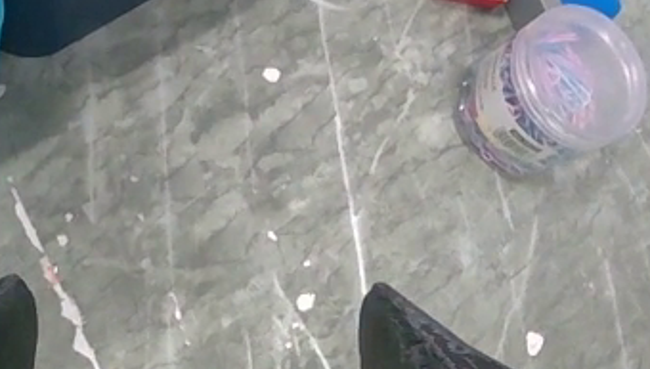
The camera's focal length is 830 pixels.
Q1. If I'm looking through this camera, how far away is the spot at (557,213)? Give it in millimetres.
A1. Depth: 388 mm.

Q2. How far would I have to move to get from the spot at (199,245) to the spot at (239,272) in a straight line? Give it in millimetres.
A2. Just about 19 mm.

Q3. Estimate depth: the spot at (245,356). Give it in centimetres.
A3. The spot at (245,356) sits about 30.7 cm away.

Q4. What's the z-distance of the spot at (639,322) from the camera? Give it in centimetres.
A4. The camera is 39.1 cm from the spot at (639,322).

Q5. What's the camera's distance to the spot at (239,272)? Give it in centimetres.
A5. Somewhere near 31.5 cm.

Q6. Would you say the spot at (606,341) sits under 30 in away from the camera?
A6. yes

